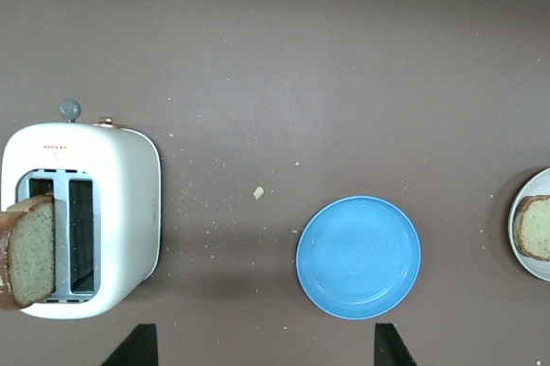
How far forward along the approach axis does the white toaster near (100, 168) sit relative to the gripper's fingertips?
(A) 46.7 centimetres (B) 23.9 centimetres
(B)
In the gripper's own frame, what is the left/right and up/down move toward the white toaster?
(A) right: 19.6 centimetres, up: 6.7 centimetres (B) left: 19.6 centimetres, up: 6.7 centimetres (C) left: 19.6 centimetres, down: 6.7 centimetres (D) right: 19.6 centimetres, down: 6.7 centimetres
(B)
Does aligning the hand with the blue plate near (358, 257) involve moving right?
(A) Yes (B) No
(A)
Give me the depth of the blue plate.
(A) 35.9 centimetres (B) 59.2 centimetres
(B)
